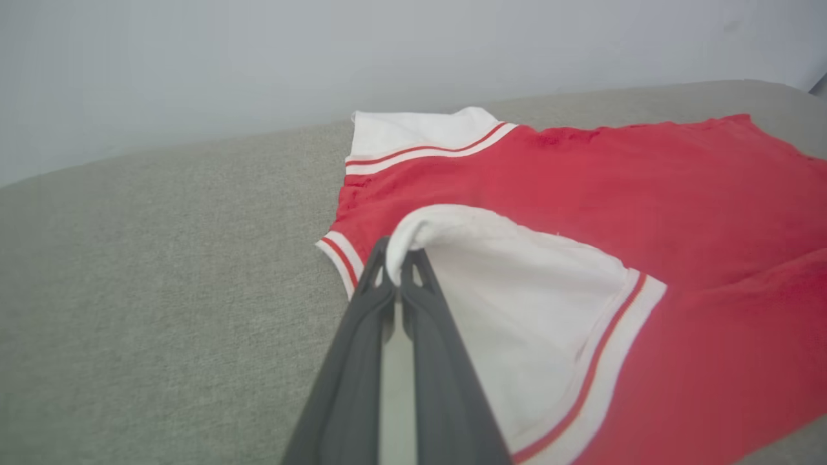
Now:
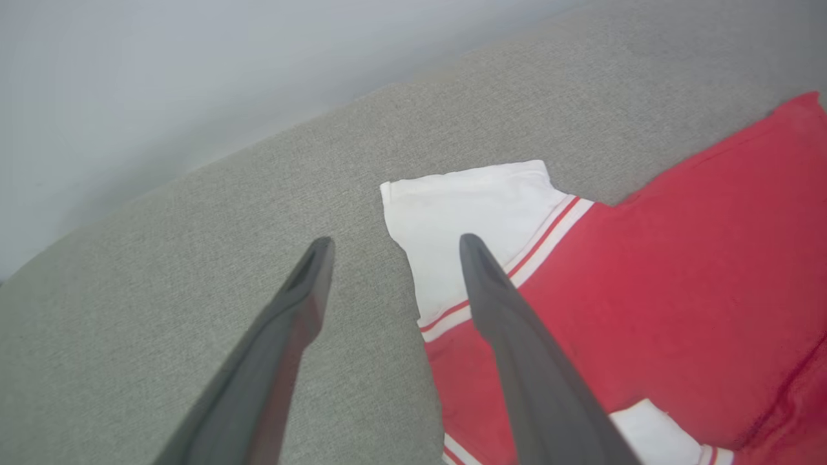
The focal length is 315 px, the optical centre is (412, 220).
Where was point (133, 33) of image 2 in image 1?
[219, 23]
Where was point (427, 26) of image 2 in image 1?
[464, 88]
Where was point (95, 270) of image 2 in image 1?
[86, 181]
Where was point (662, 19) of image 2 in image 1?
[679, 95]
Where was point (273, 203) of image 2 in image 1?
[287, 157]
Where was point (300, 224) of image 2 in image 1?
[307, 174]
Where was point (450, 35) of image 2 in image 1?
[483, 102]
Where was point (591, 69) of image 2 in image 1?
[614, 114]
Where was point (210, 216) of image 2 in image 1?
[221, 158]
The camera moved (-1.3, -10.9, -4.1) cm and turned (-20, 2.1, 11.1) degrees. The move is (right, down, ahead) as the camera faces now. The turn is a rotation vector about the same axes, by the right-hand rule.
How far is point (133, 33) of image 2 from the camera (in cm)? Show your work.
In image 1: (219, 23)
Lens distortion: too large to triangulate
Depth by eye ~ 30.9 cm
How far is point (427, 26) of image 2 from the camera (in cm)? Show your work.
In image 1: (464, 88)
Lens distortion: small
With the camera's turn undone = (464, 88) rotated by (20, -2.1, -11.1) degrees = (419, -79)
Shift in y = -79 - 26 = -105 px
Pixels from centre = -79 - 220 = -299 px
Depth = (focal length * move down - pixels from centre * move ahead) / shift = (315 * (-10.9) - (-299) * (-4.1)) / (-105) = (-3433.5 - 1225.9) / (-105) = -4659.4 / (-105) = 44.4 cm
